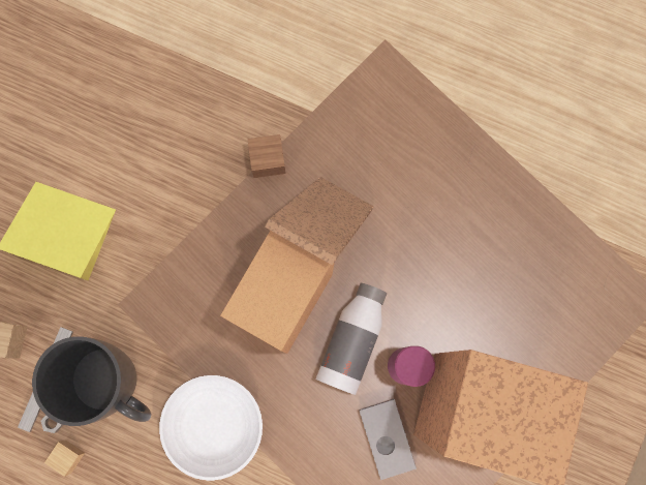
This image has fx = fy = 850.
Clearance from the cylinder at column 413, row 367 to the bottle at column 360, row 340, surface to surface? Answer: roughly 2.0 cm
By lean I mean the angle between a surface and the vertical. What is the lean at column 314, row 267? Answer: roughly 90°
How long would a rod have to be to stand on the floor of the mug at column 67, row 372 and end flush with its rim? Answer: roughly 10.1 cm
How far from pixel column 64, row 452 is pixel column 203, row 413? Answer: roughly 14.4 cm
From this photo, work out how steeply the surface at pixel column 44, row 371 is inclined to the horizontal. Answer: roughly 89°
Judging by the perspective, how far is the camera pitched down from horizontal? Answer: roughly 82°
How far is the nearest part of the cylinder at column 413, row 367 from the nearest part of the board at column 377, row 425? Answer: roughly 1.7 cm
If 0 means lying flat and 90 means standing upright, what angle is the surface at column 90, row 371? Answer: roughly 0°
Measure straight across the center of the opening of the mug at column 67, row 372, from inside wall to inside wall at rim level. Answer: roughly 7.6 cm
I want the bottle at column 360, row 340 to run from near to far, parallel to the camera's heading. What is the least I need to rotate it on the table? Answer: roughly 18°
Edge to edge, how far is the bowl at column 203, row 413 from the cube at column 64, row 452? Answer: roughly 8.4 cm
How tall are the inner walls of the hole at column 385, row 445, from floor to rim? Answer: roughly 0.8 cm
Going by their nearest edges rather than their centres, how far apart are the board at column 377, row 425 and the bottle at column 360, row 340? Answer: roughly 1.8 cm
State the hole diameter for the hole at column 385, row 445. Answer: roughly 1.9 cm
